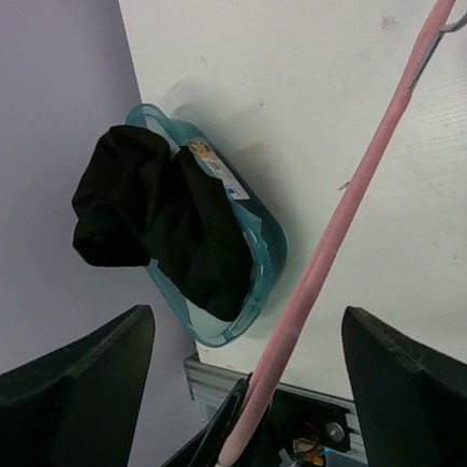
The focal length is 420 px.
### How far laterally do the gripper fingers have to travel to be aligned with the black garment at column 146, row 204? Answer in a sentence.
The left-right offset of the black garment at column 146, row 204 with respect to the end effector is 12.9 centimetres to the left.

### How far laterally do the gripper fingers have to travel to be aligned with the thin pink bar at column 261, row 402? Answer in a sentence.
The left-right offset of the thin pink bar at column 261, row 402 with respect to the end effector is 0.8 centimetres to the right.

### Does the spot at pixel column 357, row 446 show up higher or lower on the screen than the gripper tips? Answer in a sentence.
The spot at pixel column 357, row 446 is lower in the shot.

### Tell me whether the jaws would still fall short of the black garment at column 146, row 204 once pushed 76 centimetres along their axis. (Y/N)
N

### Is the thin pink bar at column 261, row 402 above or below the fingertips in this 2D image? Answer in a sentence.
The thin pink bar at column 261, row 402 appears below the fingertips in the 2D image.

